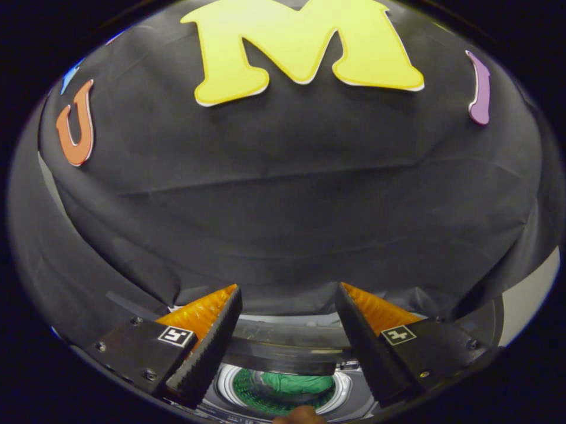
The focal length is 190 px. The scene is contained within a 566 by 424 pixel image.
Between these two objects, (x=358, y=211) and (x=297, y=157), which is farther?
(x=358, y=211)

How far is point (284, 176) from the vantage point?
1.191 ft

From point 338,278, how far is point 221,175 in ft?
1.772

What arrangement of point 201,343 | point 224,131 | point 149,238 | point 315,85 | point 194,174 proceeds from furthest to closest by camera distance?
1. point 149,238
2. point 194,174
3. point 224,131
4. point 315,85
5. point 201,343

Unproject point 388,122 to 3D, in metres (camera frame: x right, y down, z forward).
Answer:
(0.176, -0.177, 0.258)

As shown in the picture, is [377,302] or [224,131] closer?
[377,302]

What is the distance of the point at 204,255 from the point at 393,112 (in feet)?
2.216

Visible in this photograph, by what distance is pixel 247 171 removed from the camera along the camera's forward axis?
1.177 ft

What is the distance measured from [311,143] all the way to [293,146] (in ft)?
0.100

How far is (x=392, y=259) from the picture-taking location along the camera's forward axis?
0.541 metres

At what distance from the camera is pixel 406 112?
0.775ft

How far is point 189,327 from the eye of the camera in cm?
7.8

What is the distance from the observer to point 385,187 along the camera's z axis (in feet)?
1.183

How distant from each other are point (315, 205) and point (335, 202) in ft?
0.147

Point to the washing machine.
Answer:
(285, 388)

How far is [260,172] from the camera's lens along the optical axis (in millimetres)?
361

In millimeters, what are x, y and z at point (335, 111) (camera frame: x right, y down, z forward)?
(80, -184, 259)

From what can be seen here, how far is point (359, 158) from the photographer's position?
319mm
